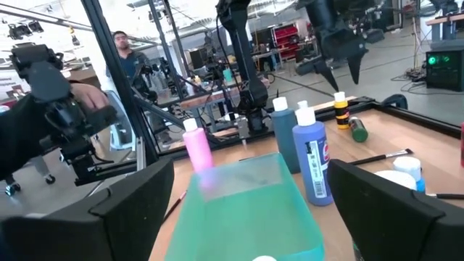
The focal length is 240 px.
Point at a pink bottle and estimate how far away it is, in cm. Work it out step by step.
Position in the image: (196, 141)
Endpoints: (186, 147), (206, 140)
Span in the image = √((206 − 186)² + (147 − 140)²) = 21 px
Actual span ≈ 4.6 cm
Depth = focal length × actual span ÷ span in the image = 240 × 4.6 ÷ 21 = 52.6 cm
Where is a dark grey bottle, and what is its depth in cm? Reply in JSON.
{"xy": [284, 118], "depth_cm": 47.0}
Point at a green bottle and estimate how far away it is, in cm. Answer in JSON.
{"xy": [359, 134], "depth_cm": 55.2}
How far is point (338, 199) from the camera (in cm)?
9.7
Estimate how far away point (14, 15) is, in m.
3.877
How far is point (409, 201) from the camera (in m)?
0.067
